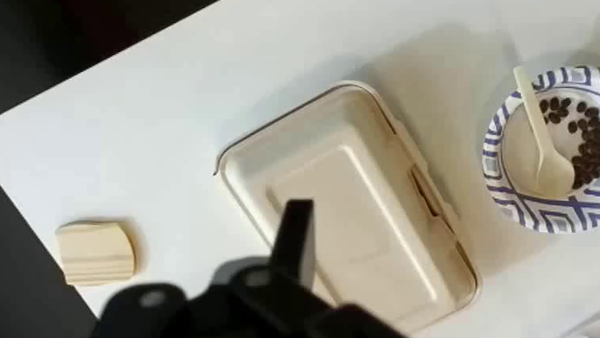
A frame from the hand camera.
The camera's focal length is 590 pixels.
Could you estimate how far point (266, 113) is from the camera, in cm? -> 53.2 centimeters
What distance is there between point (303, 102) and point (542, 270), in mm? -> 287 millimeters
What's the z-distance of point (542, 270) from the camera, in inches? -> 22.0 inches
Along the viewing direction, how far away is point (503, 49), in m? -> 0.495 meters
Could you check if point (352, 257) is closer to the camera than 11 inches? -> no
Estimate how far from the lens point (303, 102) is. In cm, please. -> 52.6 centimeters
